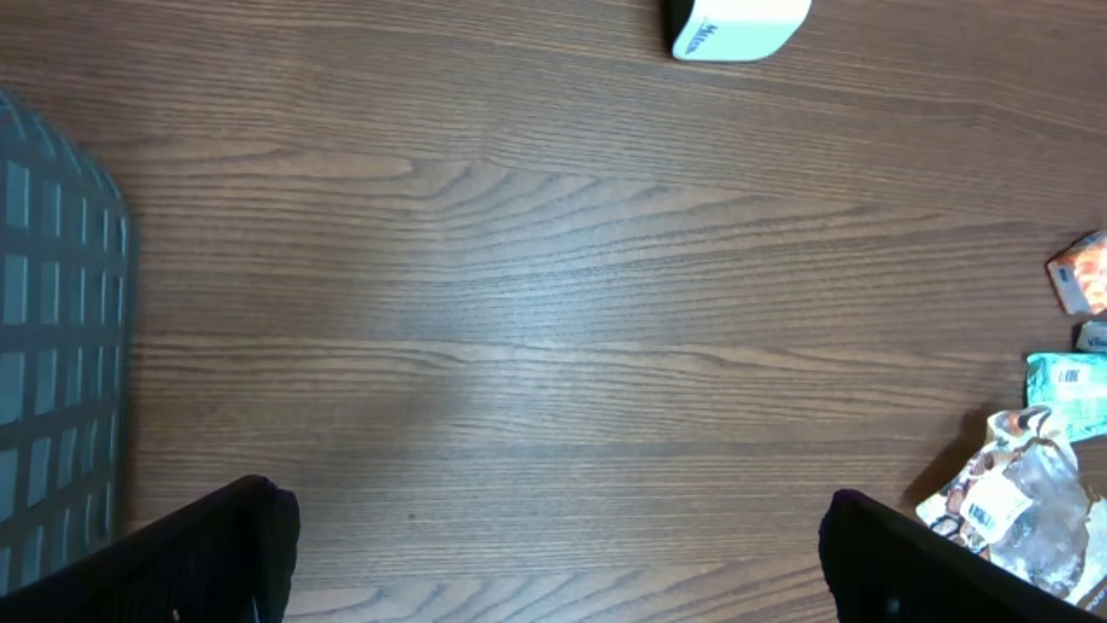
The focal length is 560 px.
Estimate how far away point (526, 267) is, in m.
0.397
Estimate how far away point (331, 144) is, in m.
0.370
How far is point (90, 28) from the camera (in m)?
0.340
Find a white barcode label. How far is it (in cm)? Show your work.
Pixel: (993, 504)
Edge pixels: (970, 486), (1013, 524)
Size in the image = sqrt((1013 - 970)^2 + (524 - 486)^2) = 57 px
Physical size: about 4.6 cm
Depth = focal length * physical size / size in the image = 560 * 4.6 / 57 = 45.2 cm
